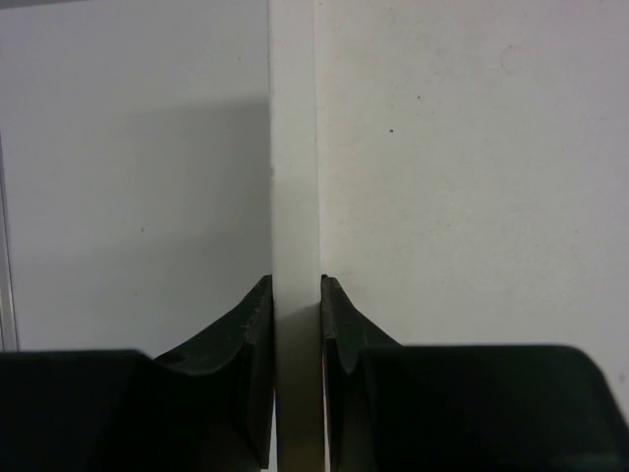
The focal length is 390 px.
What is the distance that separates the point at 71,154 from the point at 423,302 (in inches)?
15.66

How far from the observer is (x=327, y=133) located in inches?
6.03

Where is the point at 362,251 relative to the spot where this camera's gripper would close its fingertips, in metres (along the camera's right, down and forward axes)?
(0.024, -0.012, 0.003)

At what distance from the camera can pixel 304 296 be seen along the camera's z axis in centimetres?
12.2

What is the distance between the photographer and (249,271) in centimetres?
39.1

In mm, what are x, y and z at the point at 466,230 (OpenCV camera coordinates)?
(60, -2, 154)

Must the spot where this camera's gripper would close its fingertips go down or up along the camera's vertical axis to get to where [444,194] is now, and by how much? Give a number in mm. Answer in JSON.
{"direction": "up", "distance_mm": 35}

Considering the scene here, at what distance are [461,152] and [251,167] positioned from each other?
10.75 inches

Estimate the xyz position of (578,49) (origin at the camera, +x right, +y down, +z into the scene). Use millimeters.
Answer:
(107, -76, 156)

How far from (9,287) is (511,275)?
468 mm

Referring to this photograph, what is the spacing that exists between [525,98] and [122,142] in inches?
14.77

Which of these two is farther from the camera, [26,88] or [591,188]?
[26,88]

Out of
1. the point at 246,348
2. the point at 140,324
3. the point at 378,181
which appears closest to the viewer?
the point at 246,348

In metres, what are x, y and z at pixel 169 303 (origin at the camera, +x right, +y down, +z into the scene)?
(-0.151, 0.068, 0.390)

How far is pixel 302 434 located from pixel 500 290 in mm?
96

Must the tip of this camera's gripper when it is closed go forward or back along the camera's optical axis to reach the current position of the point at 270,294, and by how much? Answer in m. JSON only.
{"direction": "back", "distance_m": 0.028}

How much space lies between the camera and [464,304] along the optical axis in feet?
0.505

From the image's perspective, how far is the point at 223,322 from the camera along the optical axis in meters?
0.095

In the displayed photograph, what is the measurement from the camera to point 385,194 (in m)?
0.153

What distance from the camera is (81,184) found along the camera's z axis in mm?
393

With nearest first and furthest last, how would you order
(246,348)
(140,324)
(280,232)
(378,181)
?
(246,348) < (280,232) < (378,181) < (140,324)

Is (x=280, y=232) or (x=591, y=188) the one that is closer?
(x=280, y=232)

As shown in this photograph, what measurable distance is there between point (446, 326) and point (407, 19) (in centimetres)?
12.5

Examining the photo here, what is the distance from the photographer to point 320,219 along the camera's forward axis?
152 mm

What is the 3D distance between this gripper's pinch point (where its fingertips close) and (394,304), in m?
0.038

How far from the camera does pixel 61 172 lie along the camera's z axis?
394 millimetres

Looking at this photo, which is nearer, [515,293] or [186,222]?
[515,293]
